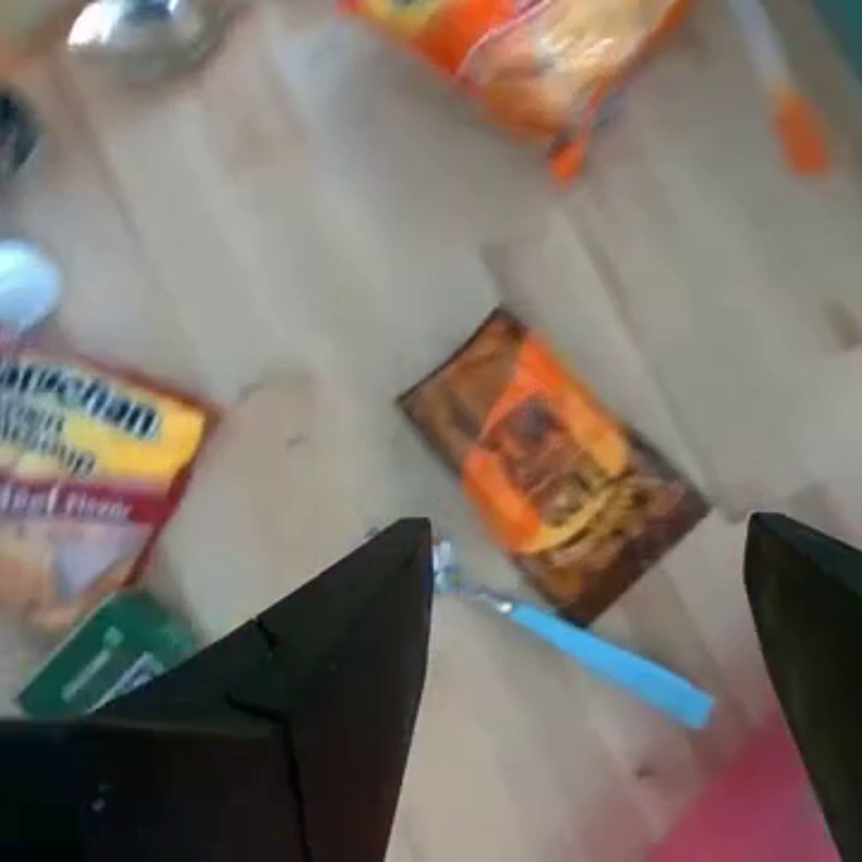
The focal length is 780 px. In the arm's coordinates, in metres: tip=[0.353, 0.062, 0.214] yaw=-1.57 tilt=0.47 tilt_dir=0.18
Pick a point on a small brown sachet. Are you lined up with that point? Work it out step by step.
Small brown sachet: pixel (559, 468)
Where the gripper would land: (604, 521)
Error right in the image ≈ -0.019 m
Error up in the image ≈ 0.021 m
Image right, in the arm's axes = (cos(yaw), sin(yaw)) = (cos(-1.57), sin(-1.57)) = (0.001, -1.000)
Image up, in the arm's axes = (-sin(yaw), cos(yaw)) = (1.000, 0.001)
Move = error right × image right + error up × image up = -0.019 × (0.001, -1.000) + 0.021 × (1.000, 0.001) = (0.021, 0.019) m
New position = tip + move = (0.353, 0.062) + (0.021, 0.019) = (0.374, 0.081) m
Length of the move = √(0.021² + 0.019²) = 0.028 m
Lined up (within 0.02 m)? 0.028 ≥ 0.02, so no
